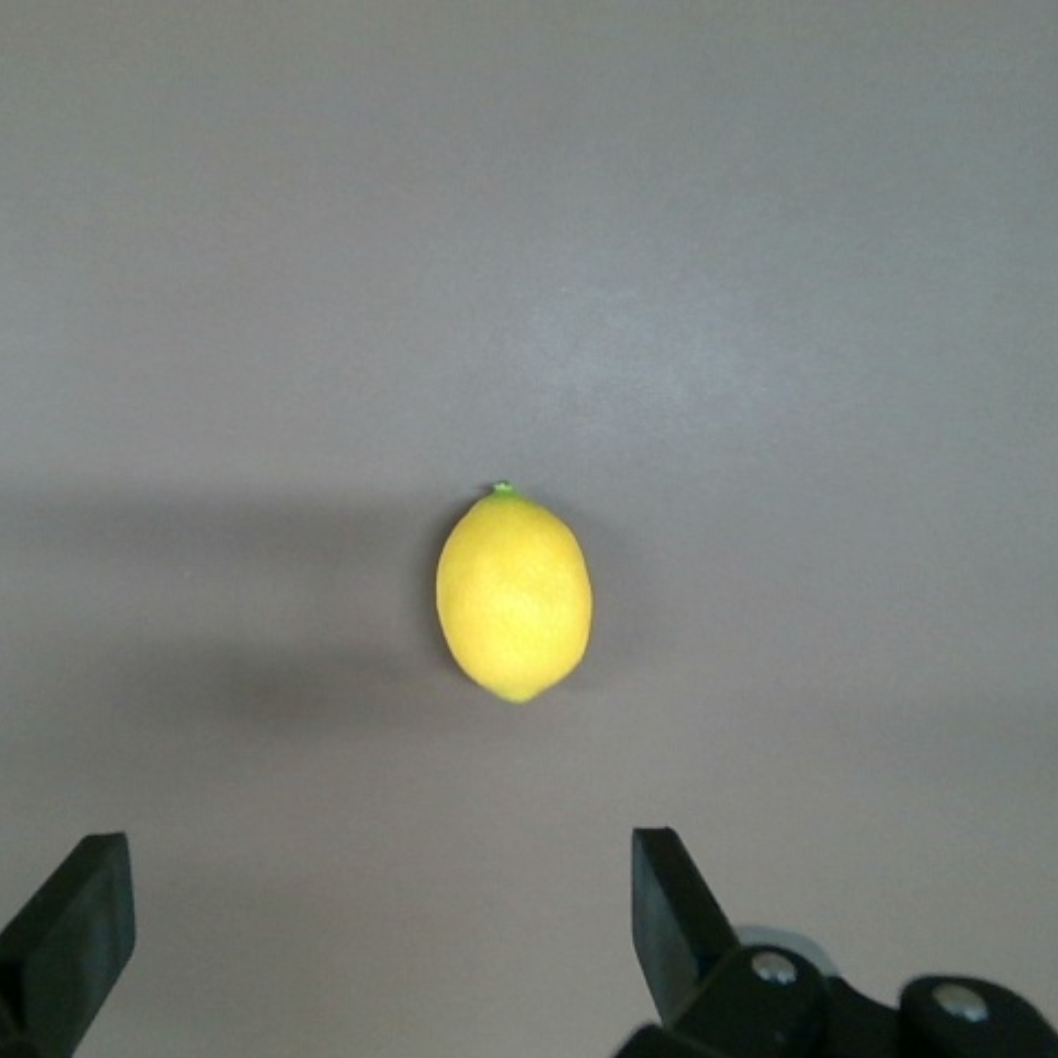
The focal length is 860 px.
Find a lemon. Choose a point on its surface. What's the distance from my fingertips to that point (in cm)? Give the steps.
Where the fingertips would meet: at (383, 843), depth ≈ 16.4 cm
Lemon: at (510, 583), depth ≈ 33.7 cm
Ahead = object depth - fingertip depth = 33.7 - 16.4 = 17.3 cm
Right of the fingertips ≈ 3.9 cm
Down from the fingertips ≈ -4.0 cm
Distance = √(ahead² + right² + down²) = √(17.3² + 3.9² + (-4.0)²) = 18.2 cm
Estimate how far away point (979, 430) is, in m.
0.382
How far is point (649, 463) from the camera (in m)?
0.391
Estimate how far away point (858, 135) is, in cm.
36.8
